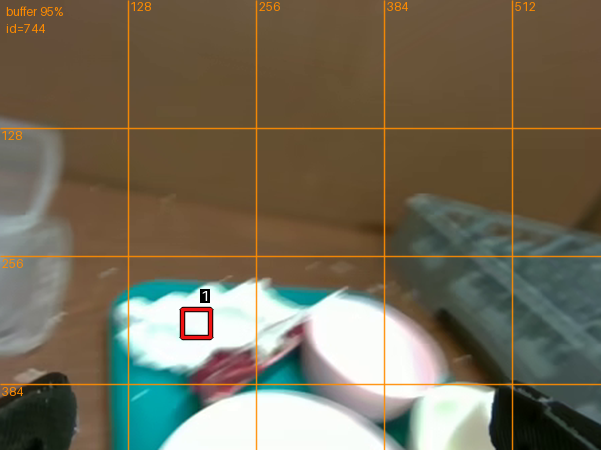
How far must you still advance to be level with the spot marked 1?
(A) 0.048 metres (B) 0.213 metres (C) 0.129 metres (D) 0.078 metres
B
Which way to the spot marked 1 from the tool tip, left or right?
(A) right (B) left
B
